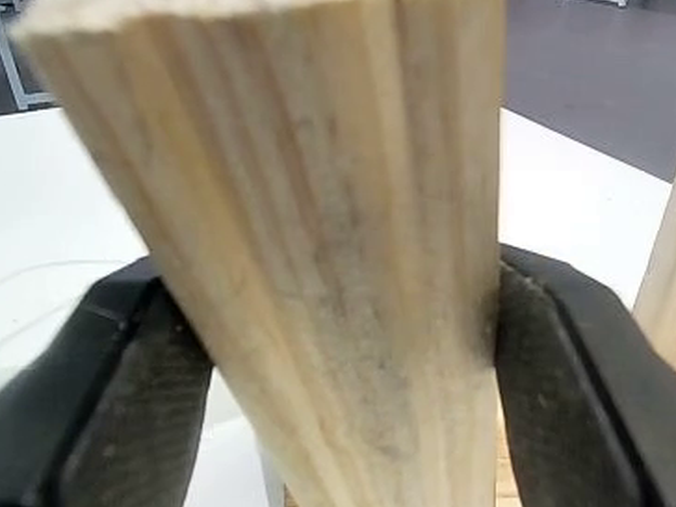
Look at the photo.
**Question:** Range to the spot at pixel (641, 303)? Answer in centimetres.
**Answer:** 27.6 cm.

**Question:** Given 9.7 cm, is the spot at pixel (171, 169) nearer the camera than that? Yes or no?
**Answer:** Yes.

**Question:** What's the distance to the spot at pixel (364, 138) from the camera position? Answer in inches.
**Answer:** 2.4 in.

